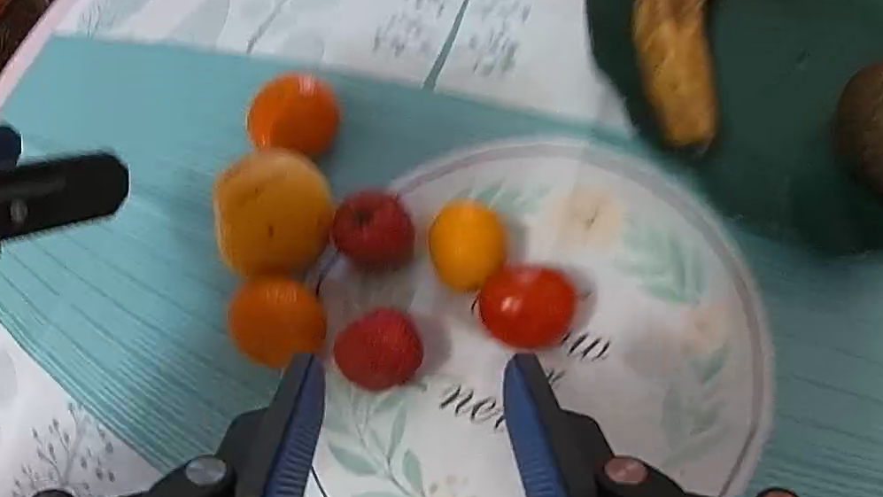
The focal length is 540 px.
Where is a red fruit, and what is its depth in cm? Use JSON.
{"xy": [378, 350], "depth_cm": 18.9}
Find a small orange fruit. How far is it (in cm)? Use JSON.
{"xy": [295, 110], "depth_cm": 24.2}
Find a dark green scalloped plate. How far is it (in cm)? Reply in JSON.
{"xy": [787, 46], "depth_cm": 22.4}
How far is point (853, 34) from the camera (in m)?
0.216
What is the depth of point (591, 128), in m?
0.239
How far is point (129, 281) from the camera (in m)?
0.264
